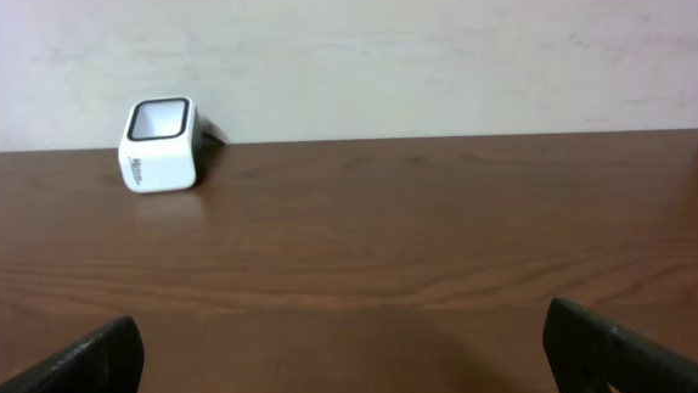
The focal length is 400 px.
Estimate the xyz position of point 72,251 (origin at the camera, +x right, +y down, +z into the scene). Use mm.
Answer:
(-283, 56, 388)

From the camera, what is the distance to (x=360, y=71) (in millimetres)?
558

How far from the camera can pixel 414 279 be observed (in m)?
0.34

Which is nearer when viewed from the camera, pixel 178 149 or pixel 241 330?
pixel 241 330

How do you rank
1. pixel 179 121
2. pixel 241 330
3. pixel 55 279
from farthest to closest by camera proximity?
pixel 179 121
pixel 55 279
pixel 241 330

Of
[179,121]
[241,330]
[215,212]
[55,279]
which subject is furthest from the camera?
[179,121]

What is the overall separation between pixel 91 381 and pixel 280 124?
551mm

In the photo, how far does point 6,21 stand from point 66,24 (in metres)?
0.08

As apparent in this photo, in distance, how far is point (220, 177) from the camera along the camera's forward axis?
51.5cm

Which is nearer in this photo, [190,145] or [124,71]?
[190,145]

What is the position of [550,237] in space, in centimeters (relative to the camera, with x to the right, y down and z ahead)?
(19.6, 4.1, 39.2)

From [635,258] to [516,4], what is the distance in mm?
342

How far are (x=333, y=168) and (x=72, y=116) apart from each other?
0.42 meters

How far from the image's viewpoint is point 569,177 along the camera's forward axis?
0.50 meters

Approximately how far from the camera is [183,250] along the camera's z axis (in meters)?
0.39

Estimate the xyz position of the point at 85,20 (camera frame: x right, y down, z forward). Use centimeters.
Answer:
(-35.8, -24.0, 51.9)

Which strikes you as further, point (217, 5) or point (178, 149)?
point (217, 5)

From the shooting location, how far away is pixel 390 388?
0.26 m

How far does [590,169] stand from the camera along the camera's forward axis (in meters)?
0.51

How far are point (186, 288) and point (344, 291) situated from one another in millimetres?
139

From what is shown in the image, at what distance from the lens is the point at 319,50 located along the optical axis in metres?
0.54

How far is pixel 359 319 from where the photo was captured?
1.005 ft

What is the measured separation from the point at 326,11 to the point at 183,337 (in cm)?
42.6
